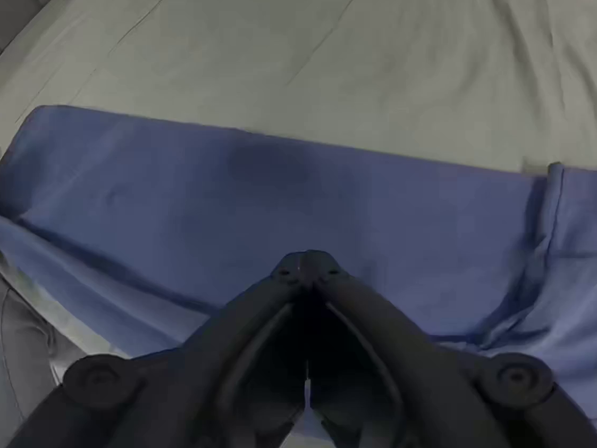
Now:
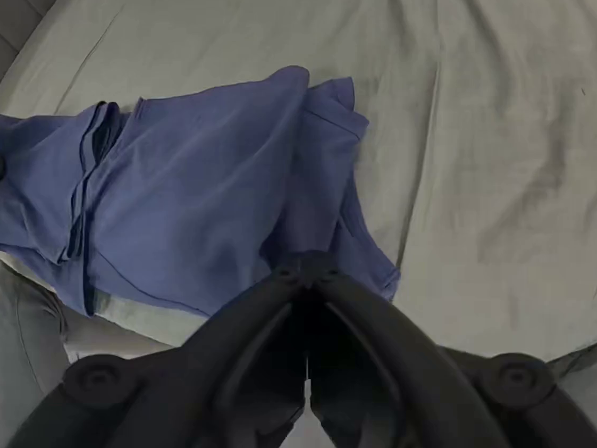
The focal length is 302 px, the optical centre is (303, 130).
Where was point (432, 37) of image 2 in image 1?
[561, 116]
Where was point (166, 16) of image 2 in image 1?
[239, 8]
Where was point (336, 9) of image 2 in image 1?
[462, 56]
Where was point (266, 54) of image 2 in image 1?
[383, 91]
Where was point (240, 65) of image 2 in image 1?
[349, 98]
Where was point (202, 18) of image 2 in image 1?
[290, 22]
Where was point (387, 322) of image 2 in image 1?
on the gripper
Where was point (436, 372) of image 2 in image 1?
on the gripper
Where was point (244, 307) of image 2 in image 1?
on the gripper
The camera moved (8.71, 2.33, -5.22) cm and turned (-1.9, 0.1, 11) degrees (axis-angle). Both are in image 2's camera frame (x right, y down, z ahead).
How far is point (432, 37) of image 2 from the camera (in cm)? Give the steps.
Same point in image 1: (561, 116)
Lens distortion: too large to triangulate
Estimated depth ≈ 23.4 cm
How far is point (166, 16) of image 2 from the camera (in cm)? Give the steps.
Same point in image 1: (239, 8)
Lens distortion: too large to triangulate
Estimated depth ≈ 36.6 cm
